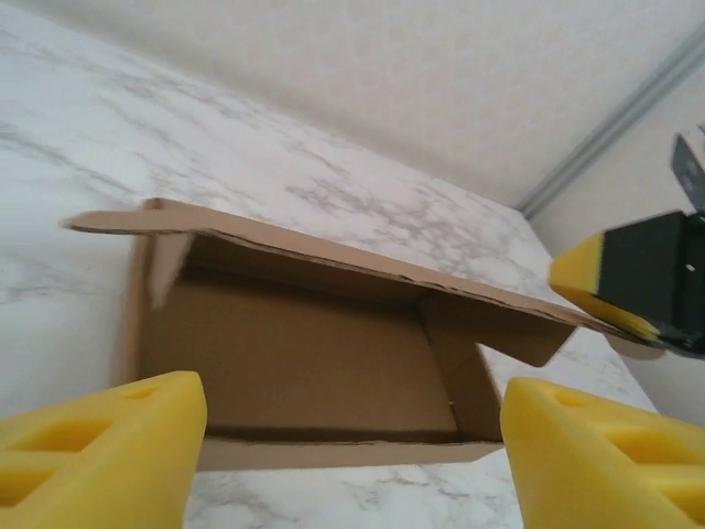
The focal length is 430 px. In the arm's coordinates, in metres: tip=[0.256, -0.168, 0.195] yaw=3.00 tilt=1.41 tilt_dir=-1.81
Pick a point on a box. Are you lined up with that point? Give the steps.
Box: at (334, 353)
Going straight down, the gripper lands: below the picture
Gap right in the picture ~ 0.086 m
Gap up in the picture ~ 0.167 m
Picture right, in the arm's axes = (cos(yaw), sin(yaw)) = (cos(3.00), sin(3.00)) = (-0.990, 0.141)
Picture up, in the arm's axes = (-sin(yaw), cos(yaw)) = (-0.141, -0.990)
Move = gap right * picture right + gap up * picture up = 0.086 * (-0.990, 0.141) + 0.167 * (-0.141, -0.990) = (-0.109, -0.153) m
Goal = tip + move = (0.256, -0.168) + (-0.109, -0.153) = (0.147, -0.321) m
Distance to move = sqrt((-0.109)**2 + (-0.153)**2) = 0.188 m
Lined up (within 0.02 m)? 0.188 >= 0.02, so no
